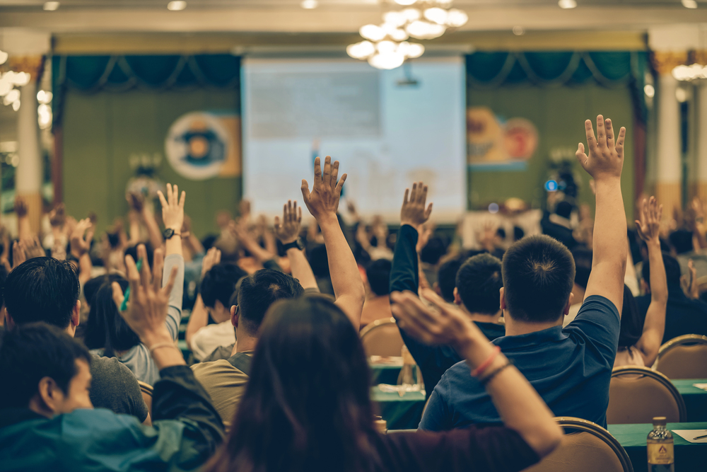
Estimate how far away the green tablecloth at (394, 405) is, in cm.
550.4
